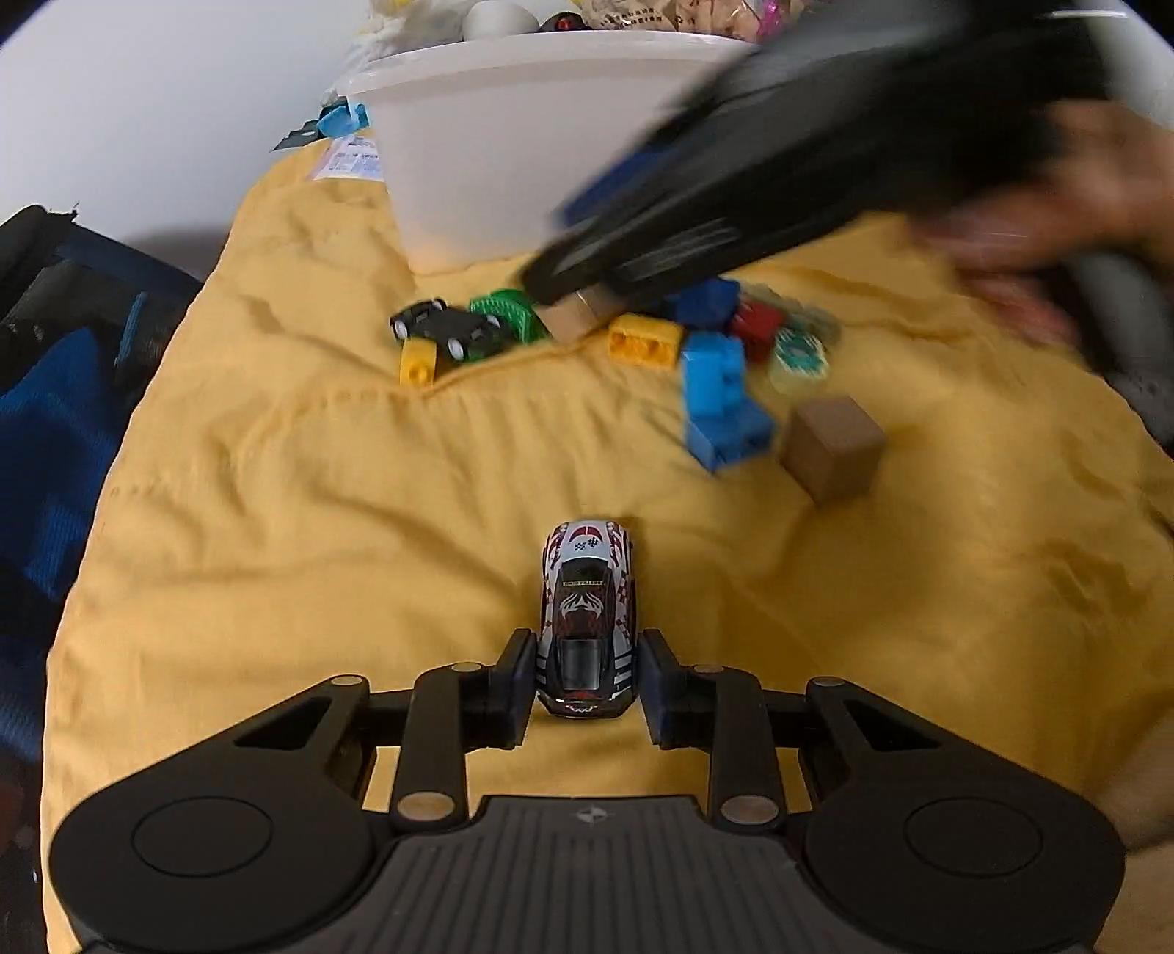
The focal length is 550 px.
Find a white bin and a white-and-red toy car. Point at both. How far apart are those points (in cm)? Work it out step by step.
White bin: at (497, 148), depth: about 24.7 cm
White-and-red toy car: at (590, 616), depth: about 14.8 cm
Offset across the image: about 23.6 cm
Depth offset = 24.7 - 14.8 = 9.9 cm
Total distance = sqrt(offset across the image^2 + depth offset^2) = sqrt(23.6^2 + 9.9^2) = 25.6 cm
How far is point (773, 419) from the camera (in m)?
0.225
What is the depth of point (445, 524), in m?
0.190
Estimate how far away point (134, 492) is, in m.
0.198
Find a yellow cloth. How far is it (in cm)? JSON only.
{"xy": [294, 477], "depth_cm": 20.4}
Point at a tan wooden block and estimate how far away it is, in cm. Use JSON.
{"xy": [576, 316], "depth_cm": 24.2}
